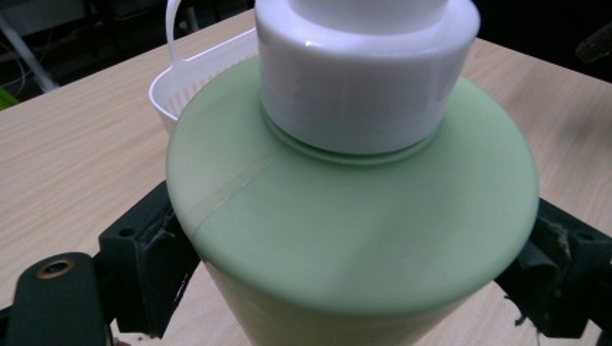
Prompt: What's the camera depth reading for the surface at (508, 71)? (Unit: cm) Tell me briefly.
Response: Close to 41.2 cm.

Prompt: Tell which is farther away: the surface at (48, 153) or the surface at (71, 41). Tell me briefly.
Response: The surface at (71, 41), I'd say.

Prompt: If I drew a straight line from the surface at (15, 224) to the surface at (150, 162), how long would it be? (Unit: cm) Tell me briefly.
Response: About 11.7 cm.

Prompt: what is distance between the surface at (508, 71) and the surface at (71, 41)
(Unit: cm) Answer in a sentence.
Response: That's roughly 199.0 cm.

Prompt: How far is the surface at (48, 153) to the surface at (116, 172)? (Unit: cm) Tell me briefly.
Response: roughly 8.3 cm

